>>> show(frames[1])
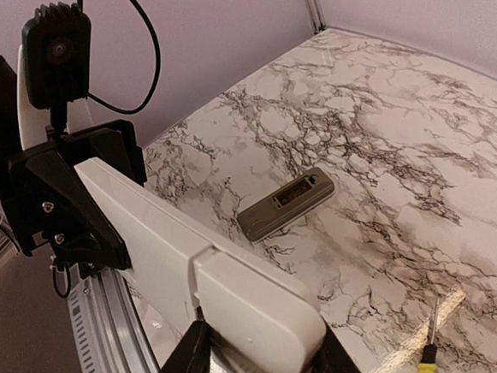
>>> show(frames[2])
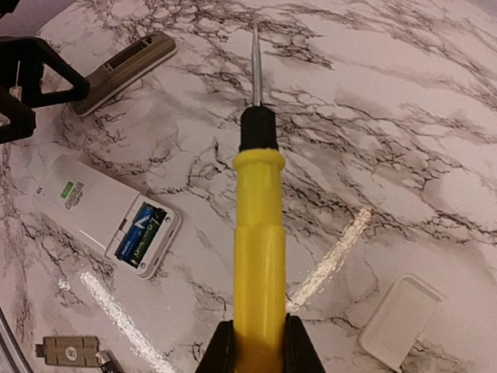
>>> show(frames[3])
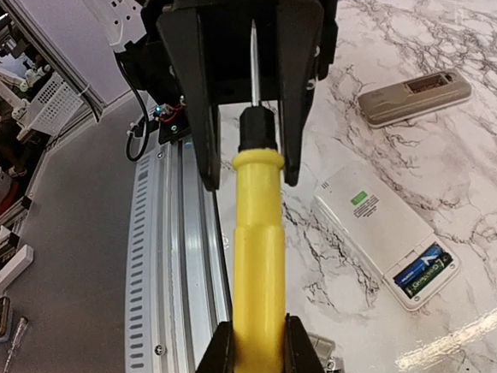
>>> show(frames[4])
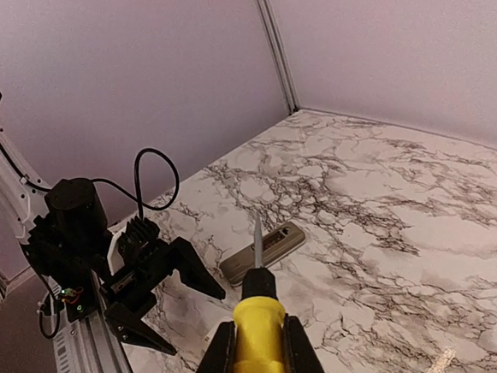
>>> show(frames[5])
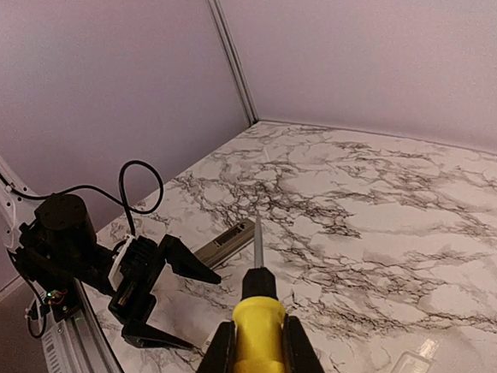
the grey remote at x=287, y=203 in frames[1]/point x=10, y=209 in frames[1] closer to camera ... Point x=10, y=209 in frames[1].
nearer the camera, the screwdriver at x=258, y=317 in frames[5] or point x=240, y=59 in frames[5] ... The screwdriver at x=258, y=317 in frames[5].
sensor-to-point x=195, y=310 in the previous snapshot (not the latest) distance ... 38.6 cm.
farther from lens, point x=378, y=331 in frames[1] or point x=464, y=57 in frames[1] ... Point x=464, y=57 in frames[1].
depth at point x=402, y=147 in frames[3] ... 26.4 cm.
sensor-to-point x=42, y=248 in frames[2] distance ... 21.3 cm.
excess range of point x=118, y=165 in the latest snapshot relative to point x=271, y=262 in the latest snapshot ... 32.7 cm.
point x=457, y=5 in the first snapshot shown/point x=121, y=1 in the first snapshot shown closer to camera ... Point x=457, y=5 in the first snapshot shown.
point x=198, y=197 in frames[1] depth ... 46.4 cm.
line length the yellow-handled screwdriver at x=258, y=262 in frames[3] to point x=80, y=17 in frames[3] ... 68.3 cm.
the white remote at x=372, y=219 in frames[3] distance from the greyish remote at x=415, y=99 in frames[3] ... 14.6 cm.
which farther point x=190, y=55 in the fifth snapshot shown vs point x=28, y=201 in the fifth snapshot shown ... Point x=190, y=55 in the fifth snapshot shown.
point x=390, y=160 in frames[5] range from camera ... 56.0 cm.
